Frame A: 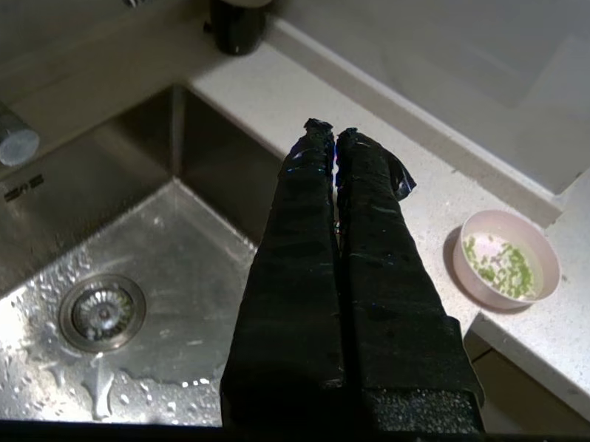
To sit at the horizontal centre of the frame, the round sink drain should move right.
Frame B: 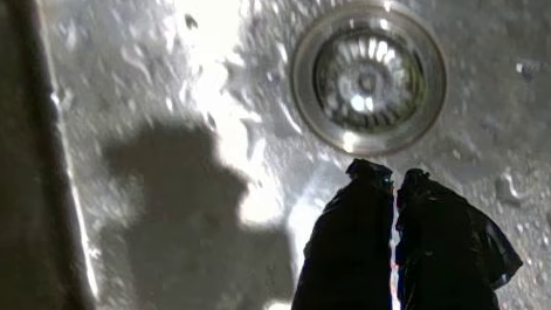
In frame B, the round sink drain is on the right.
